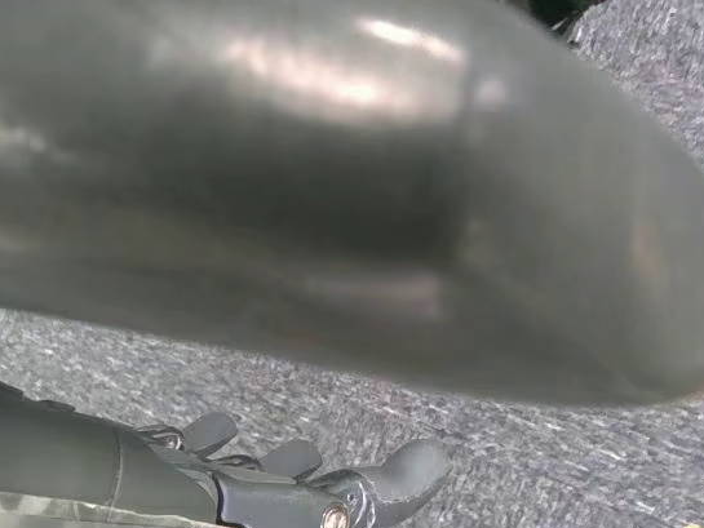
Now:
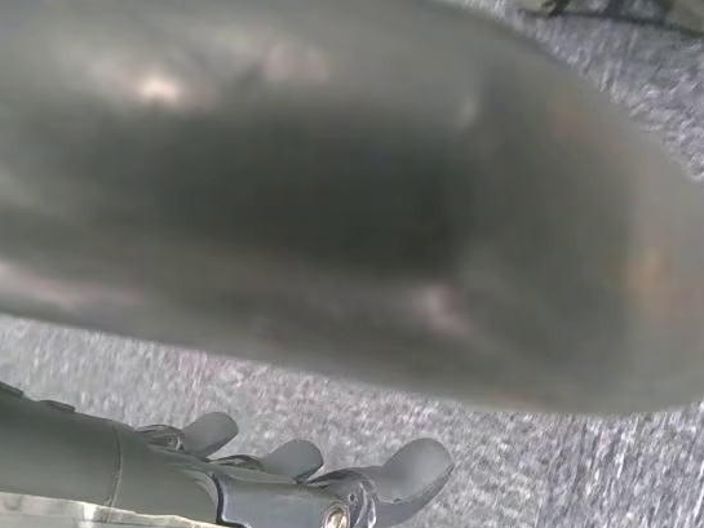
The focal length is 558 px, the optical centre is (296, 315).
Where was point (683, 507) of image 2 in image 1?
out of view
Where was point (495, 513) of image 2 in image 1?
out of view
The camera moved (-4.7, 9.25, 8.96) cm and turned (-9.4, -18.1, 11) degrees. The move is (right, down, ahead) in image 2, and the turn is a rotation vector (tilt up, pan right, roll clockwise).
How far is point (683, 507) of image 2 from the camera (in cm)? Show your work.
Match in image 1: out of view, so can't triangulate
Depth by eye ≈ 51.7 cm
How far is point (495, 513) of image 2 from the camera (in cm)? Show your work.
Match in image 1: out of view, so can't triangulate
Depth by eye ≈ 61.9 cm
